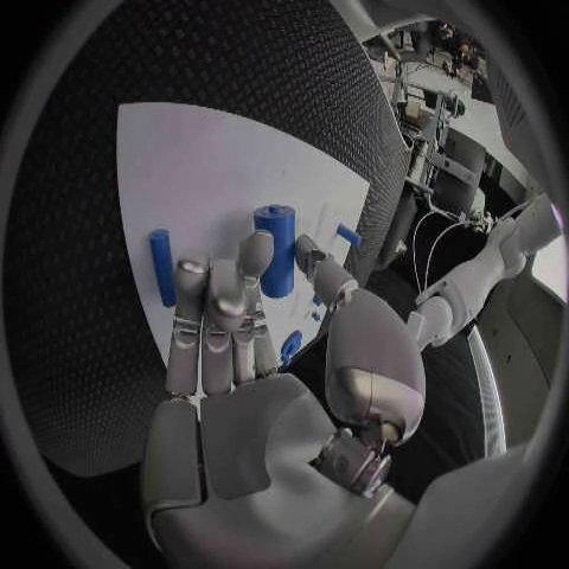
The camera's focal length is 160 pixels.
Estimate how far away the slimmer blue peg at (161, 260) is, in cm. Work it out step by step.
Physical size ≈ 4.9 cm
Opposite edges: (158, 230), (168, 307)
Apparent size = √((168 − 158)² + (307 − 230)²) = 78 px
Depth = focal length × physical size ÷ apparent size = 160 × 4.9 ÷ 78 = 10.1 cm
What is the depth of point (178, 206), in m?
0.10
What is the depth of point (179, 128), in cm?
7.4
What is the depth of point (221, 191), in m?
0.12
